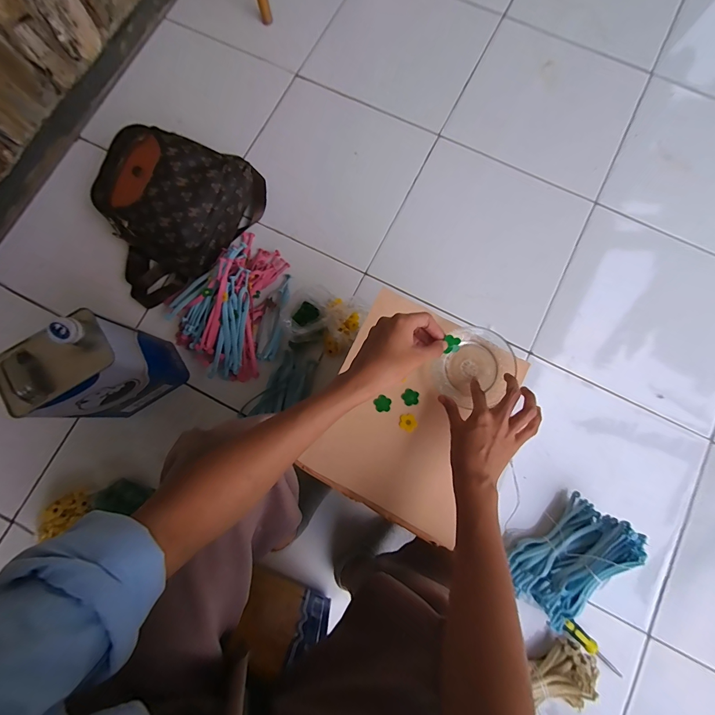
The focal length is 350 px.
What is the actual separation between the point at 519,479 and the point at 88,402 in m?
0.810

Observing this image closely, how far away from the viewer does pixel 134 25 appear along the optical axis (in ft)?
2.666

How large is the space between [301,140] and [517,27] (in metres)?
0.606

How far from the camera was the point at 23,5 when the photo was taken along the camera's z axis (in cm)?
64.1

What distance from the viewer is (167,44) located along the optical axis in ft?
2.849

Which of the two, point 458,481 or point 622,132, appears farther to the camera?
point 622,132

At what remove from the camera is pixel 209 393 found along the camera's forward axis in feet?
2.374

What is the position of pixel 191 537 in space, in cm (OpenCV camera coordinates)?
(-13.2, 14.2, 27.2)

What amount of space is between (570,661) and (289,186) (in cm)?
108.0

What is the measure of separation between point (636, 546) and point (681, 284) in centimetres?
62.1

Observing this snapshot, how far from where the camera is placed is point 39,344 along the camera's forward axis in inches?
19.94

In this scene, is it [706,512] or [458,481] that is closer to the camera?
[458,481]

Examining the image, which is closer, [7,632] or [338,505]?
[7,632]

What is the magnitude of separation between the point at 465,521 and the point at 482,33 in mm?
1139

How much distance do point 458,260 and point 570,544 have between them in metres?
0.605

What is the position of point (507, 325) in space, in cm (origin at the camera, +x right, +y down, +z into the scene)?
(32.5, -7.0, 76.1)

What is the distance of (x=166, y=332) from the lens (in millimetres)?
769

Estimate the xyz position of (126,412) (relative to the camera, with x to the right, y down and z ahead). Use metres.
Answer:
(-0.462, 0.111, 0.681)

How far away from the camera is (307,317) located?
2.440ft

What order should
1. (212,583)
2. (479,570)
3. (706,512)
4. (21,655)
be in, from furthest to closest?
(706,512)
(212,583)
(479,570)
(21,655)

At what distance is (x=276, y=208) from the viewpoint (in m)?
0.794

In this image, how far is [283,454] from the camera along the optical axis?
0.308 metres

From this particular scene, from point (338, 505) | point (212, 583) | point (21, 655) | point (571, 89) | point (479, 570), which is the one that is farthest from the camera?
point (571, 89)
